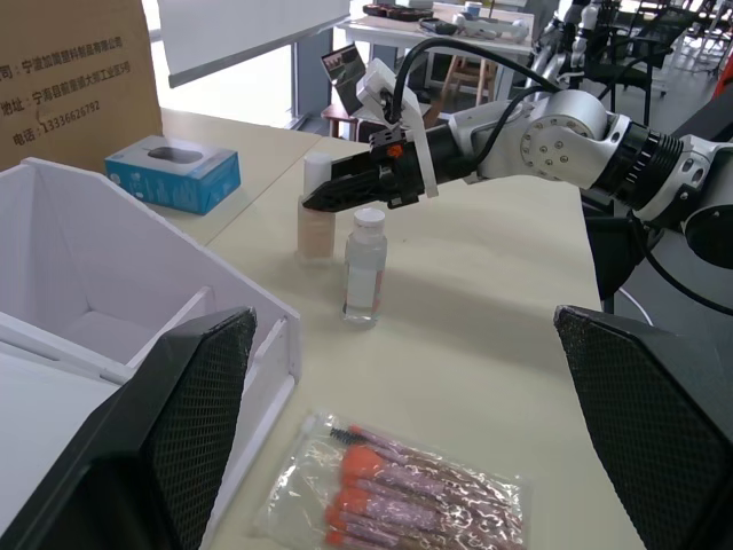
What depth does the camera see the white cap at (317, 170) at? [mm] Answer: About 386 mm.
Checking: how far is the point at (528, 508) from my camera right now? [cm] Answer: About 26.1 cm.
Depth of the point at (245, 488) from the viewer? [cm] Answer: About 26.5 cm.
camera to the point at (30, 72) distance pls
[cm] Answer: About 42.1 cm.
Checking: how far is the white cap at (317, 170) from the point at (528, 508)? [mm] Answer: About 292 mm.
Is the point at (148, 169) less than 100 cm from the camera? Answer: Yes.
